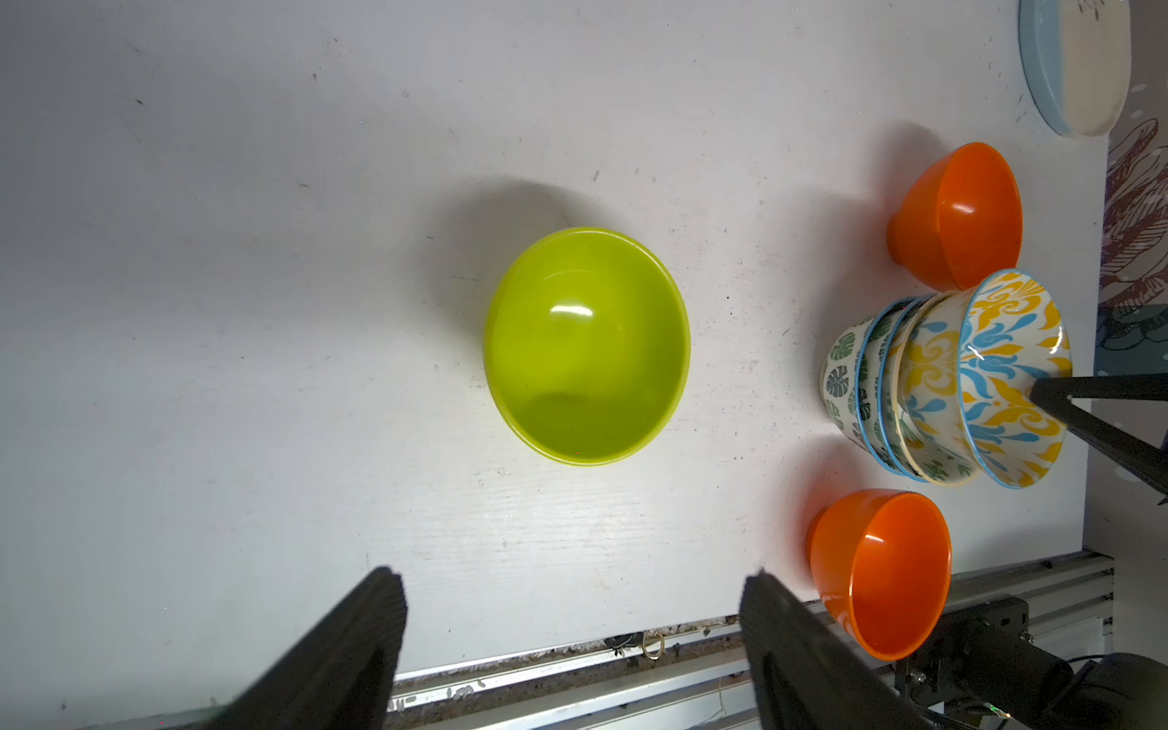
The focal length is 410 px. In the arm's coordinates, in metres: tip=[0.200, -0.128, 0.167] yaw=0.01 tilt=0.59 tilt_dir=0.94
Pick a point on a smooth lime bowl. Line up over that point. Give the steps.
Smooth lime bowl: at (586, 345)
Where the gripper would land: (479, 447)
Gap right in the image ≈ 0.063 m
Gap up in the image ≈ 0.056 m
Image right, in the arm's axes = (cos(yaw), sin(yaw)) = (cos(0.01), sin(0.01)) = (1.000, 0.010)
Image up, in the arm's axes = (-sin(yaw), cos(yaw)) = (-0.010, 1.000)
Move = gap right × image right + gap up × image up = 0.063 × (1.000, 0.010) + 0.056 × (-0.010, 1.000) = (0.062, 0.057) m
Target = tip + move = (0.200, -0.128) + (0.062, 0.057) = (0.262, -0.071) m
Distance to move = √(0.062² + 0.057²) = 0.084 m
Lined up before the move (within 0.02 m)? 0.084 ≥ 0.02, so no
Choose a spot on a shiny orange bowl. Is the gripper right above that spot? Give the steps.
Shiny orange bowl: at (865, 586)
Where the gripper would land: (479, 447)
Gap right in the image ≈ 0.305 m
Gap up in the image ≈ -0.128 m
Image right, in the arm's axes = (cos(yaw), sin(yaw)) = (cos(0.01), sin(0.01)) = (1.000, 0.010)
Image up, in the arm's axes = (-sin(yaw), cos(yaw)) = (-0.010, 1.000)
Move = gap right × image right + gap up × image up = 0.305 × (1.000, 0.010) + (-0.128) × (-0.010, 1.000) = (0.306, -0.125) m
Target = tip + move = (0.200, -0.128) + (0.306, -0.125) = (0.506, -0.253) m
Distance to move = √(0.306² + (-0.125)²) = 0.331 m
Lined up (within 0.02 m)? 0.331 ≥ 0.02, so no
